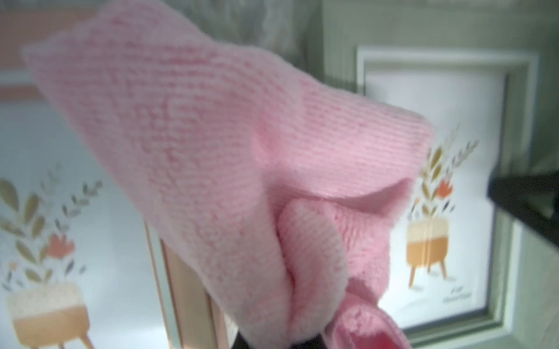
When point (316, 187) and point (433, 65) are compared by camera distance, the farther is point (433, 65).
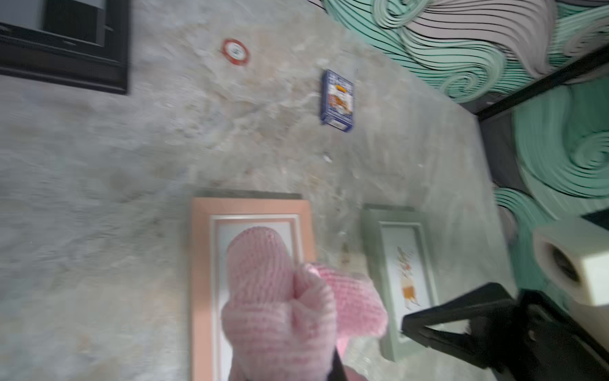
When point (325, 90) and point (396, 107) are compared by camera distance, the farther is point (396, 107).
